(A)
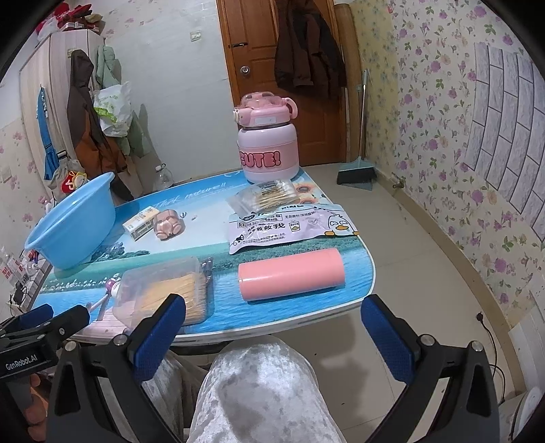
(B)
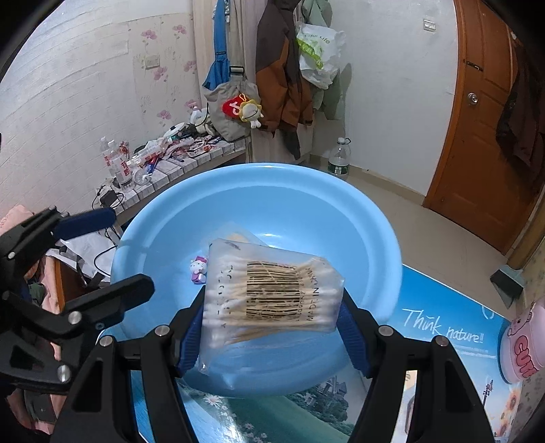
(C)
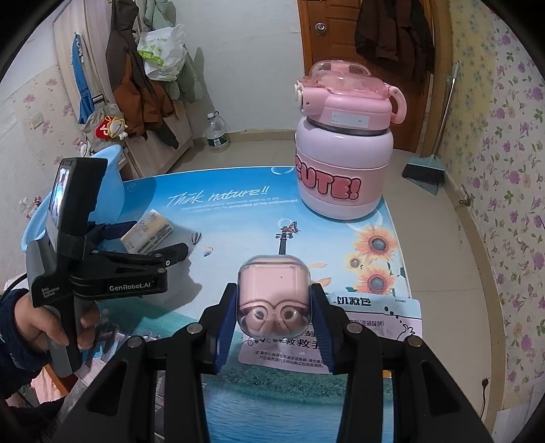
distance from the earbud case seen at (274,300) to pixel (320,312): 24 millimeters
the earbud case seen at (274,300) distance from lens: 101 millimeters
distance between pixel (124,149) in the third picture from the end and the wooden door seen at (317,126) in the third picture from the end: 1479 millimeters
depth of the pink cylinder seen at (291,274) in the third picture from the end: 165 millimeters
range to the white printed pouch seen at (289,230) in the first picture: 235 millimeters
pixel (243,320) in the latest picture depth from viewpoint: 103 millimeters
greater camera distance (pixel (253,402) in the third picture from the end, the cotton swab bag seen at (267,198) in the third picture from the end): the cotton swab bag seen at (267,198) in the third picture from the end
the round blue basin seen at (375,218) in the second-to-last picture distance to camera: 182 millimeters
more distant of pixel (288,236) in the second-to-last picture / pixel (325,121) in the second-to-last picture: pixel (325,121) in the second-to-last picture
